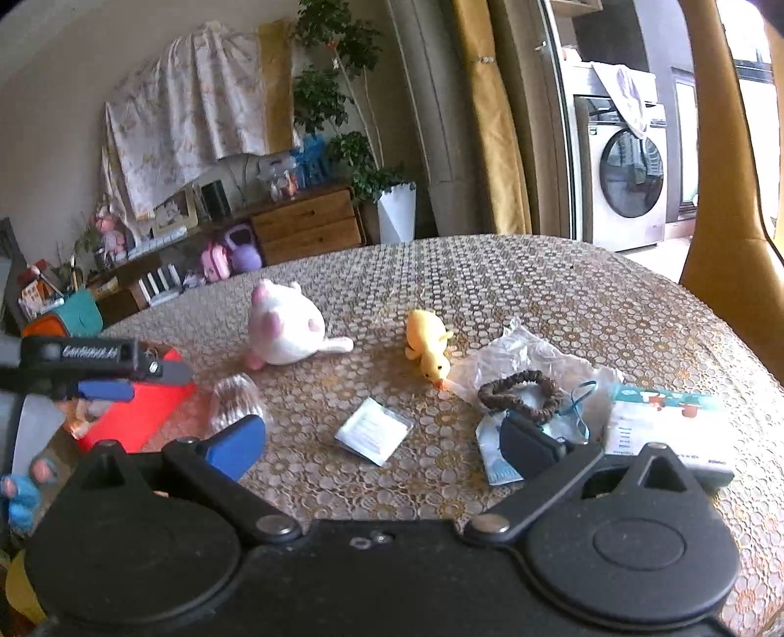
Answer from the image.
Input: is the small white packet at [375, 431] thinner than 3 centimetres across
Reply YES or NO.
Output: NO
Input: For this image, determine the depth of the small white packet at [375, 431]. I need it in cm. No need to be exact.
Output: Its depth is about 30 centimetres.
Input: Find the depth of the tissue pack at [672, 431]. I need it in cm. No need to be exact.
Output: I'd estimate 20 centimetres.
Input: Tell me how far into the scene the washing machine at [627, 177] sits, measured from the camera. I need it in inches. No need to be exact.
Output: Close to 55 inches.
